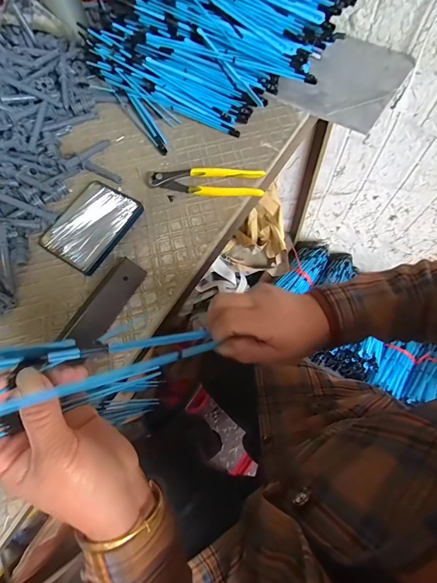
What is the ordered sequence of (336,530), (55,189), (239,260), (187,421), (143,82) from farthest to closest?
(239,260), (187,421), (143,82), (55,189), (336,530)

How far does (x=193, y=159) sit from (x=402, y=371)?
34.01 inches

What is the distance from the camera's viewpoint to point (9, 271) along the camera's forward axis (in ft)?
1.43

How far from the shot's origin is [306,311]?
11.90 inches

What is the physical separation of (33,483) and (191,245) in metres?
0.31

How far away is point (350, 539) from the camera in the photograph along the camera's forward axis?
21.6 cm

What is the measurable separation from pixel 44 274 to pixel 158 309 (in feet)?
0.56

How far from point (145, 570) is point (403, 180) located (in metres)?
0.83

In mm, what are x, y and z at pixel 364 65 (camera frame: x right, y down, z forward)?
(250, -386, 556)

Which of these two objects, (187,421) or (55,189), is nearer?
(55,189)

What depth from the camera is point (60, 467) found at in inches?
7.86

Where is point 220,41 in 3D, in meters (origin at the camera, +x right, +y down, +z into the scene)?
(0.003, -0.362, 0.470)

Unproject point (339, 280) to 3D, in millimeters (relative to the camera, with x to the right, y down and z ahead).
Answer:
(376, -36, 1010)

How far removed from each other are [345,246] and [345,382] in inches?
24.47

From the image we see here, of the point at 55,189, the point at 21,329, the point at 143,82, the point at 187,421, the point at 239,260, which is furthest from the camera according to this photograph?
the point at 239,260

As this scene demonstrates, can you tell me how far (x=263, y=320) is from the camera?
0.27m

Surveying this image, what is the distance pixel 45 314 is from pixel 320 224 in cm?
85.5

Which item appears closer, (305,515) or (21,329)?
(305,515)

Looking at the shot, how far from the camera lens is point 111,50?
519mm

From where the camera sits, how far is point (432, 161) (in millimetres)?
665

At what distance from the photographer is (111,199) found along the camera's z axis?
0.47 meters

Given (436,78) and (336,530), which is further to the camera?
(436,78)

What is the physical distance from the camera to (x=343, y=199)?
34.98 inches
